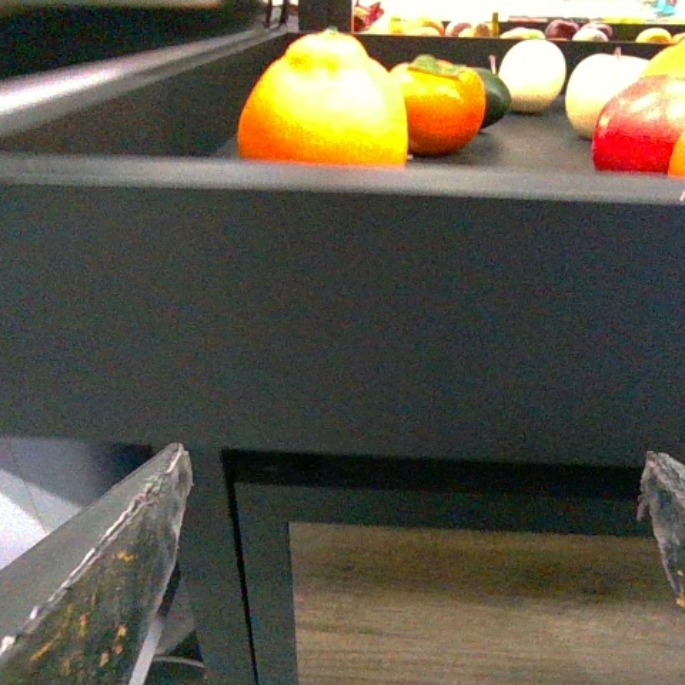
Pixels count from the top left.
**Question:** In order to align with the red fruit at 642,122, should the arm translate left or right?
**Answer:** right

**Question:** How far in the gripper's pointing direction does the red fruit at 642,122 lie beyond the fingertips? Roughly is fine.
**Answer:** 11 inches

